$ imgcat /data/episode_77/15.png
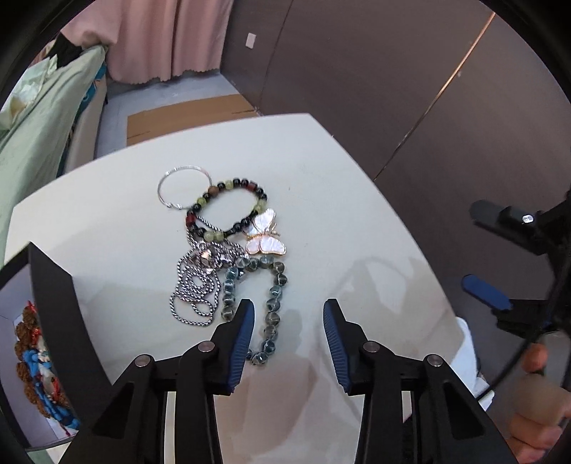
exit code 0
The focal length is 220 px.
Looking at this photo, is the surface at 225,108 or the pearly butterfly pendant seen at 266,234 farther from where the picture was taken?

My answer is the surface at 225,108.

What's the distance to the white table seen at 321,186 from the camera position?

Estimated at 8.4 in.

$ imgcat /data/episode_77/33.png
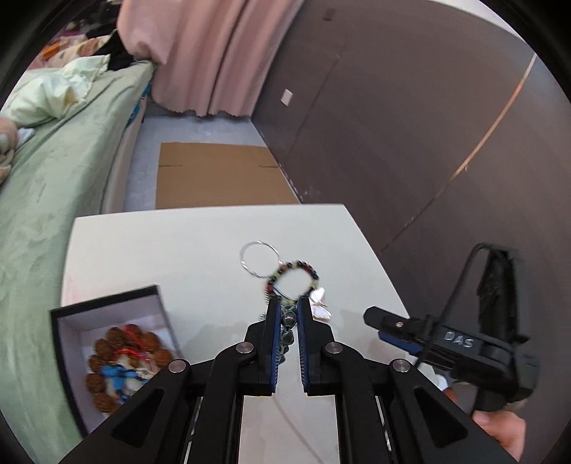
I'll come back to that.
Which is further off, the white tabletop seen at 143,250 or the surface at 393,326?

The white tabletop seen at 143,250, by depth.

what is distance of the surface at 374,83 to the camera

Estimated at 23.5 in.

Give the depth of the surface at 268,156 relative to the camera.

Its depth is about 49.3 in.

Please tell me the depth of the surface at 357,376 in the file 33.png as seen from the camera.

Approximately 2.5 in.

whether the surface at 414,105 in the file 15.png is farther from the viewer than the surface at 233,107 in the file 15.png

no

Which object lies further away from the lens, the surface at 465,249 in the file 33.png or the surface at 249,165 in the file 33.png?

The farther one is the surface at 249,165 in the file 33.png.

